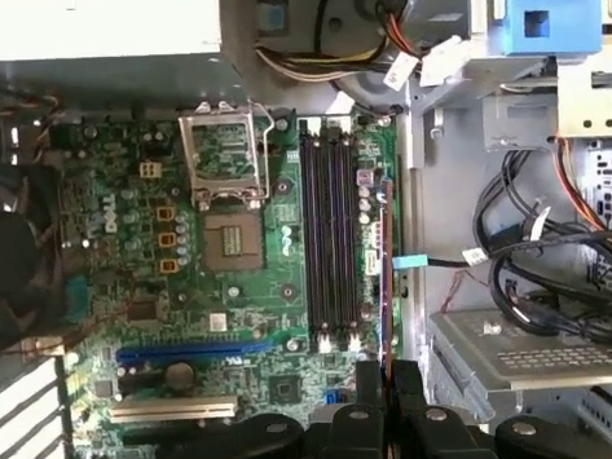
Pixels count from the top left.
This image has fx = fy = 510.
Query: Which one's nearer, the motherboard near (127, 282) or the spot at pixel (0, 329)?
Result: the spot at pixel (0, 329)
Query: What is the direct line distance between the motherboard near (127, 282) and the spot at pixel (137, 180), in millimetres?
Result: 73 mm
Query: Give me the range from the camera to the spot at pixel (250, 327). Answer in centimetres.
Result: 37.3 cm
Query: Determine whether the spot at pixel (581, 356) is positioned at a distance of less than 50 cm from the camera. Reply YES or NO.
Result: YES
